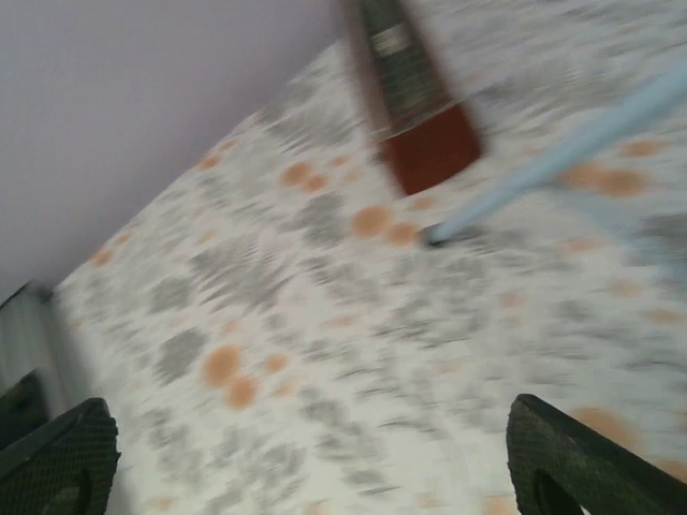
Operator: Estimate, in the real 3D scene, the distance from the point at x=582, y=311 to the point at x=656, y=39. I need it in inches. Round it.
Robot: 12
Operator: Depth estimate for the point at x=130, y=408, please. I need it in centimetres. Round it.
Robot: 43
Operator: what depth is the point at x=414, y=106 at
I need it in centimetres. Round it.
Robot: 41
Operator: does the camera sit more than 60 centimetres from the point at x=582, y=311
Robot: No
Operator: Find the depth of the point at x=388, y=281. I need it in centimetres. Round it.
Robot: 40
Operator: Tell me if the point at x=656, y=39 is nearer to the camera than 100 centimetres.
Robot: Yes
